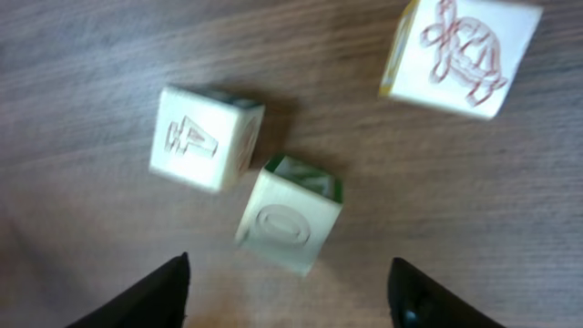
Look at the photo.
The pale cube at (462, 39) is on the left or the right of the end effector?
Right.
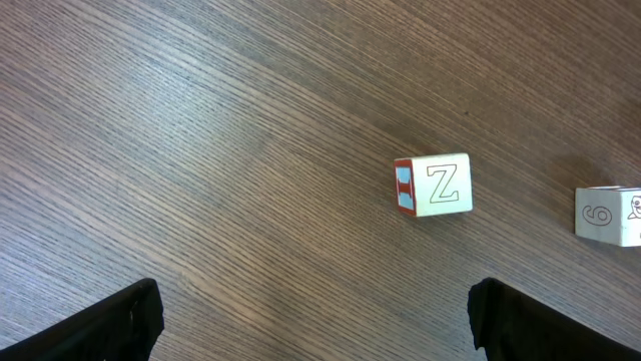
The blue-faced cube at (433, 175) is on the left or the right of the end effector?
Right.
